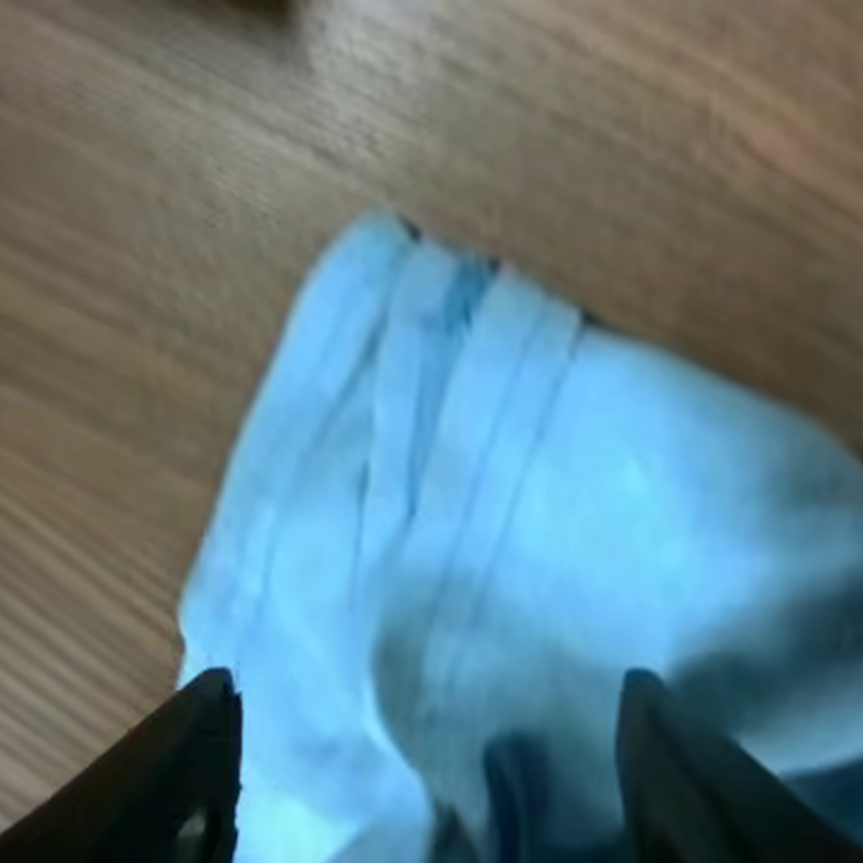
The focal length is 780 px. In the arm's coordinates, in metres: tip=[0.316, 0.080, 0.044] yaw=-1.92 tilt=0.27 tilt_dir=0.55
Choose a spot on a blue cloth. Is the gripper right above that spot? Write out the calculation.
Blue cloth: at (526, 514)
Spot straight below the gripper: (481, 562)
Gap right in the image: about 0.007 m
Gap up in the image: about 0.010 m
Image right, in the arm's axes = (cos(yaw), sin(yaw)) = (cos(-1.92), sin(-1.92)) = (-0.342, -0.940)
Image up, in the arm's axes = (-sin(yaw), cos(yaw)) = (0.940, -0.342)
Move = gap right * image right + gap up * image up = 0.007 * (-0.342, -0.940) + 0.010 * (0.940, -0.342) = (0.007, -0.010) m
Goal = tip + move = (0.316, 0.080) + (0.007, -0.010) = (0.323, 0.070) m
Distance to move = sqrt(0.007^2 + (-0.010)^2) = 0.012 m
Lined up (within 0.02 m)? 0.012 < 0.02, so yes
